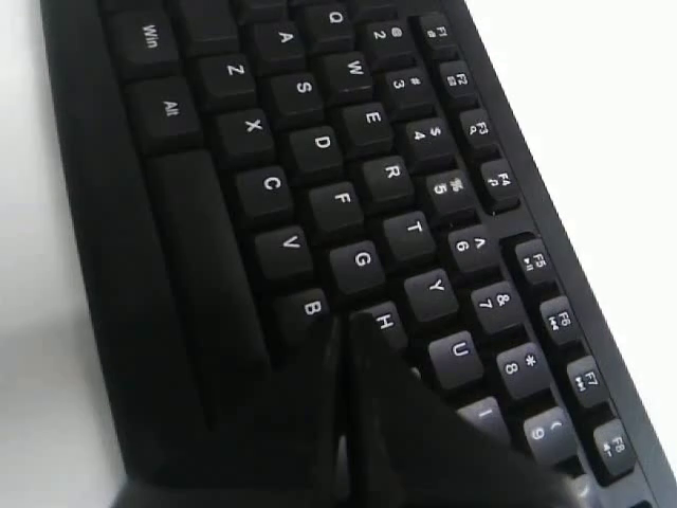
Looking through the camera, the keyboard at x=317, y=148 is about 159 mm away.
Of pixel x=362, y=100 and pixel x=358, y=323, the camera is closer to pixel x=358, y=323.
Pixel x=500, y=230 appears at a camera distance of 172 mm.
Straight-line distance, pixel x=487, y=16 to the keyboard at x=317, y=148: 118 mm.
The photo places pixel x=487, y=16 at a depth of 226 mm.
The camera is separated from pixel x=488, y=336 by 156 mm.
